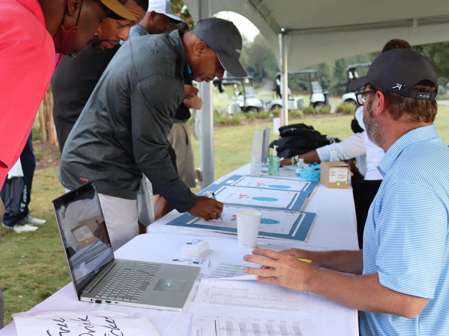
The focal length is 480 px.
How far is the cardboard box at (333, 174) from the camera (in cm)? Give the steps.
Opposite edges: (320, 174), (350, 174)
Real size ≈ 17.0 cm
Apparent size = 350 − 320 = 30 px
Depth = focal length × real size / apparent size = 480 × 17.0 / 30 = 272.0 cm
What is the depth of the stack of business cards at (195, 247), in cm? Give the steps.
Opposite edges: (182, 248), (208, 248)
Real size ≈ 8.1 cm
Apparent size = 208 − 182 = 26 px
Depth = focal length × real size / apparent size = 480 × 8.1 / 26 = 149.5 cm
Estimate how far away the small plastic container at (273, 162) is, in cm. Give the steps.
Opposite edges: (274, 146), (274, 175)
Real size ≈ 18.8 cm
Apparent size = 175 − 146 = 29 px
Depth = focal length × real size / apparent size = 480 × 18.8 / 29 = 311.2 cm
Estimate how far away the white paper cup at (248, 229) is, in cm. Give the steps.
Opposite edges: (248, 209), (248, 247)
Real size ≈ 12.2 cm
Apparent size = 247 − 209 = 38 px
Depth = focal length × real size / apparent size = 480 × 12.2 / 38 = 154.1 cm
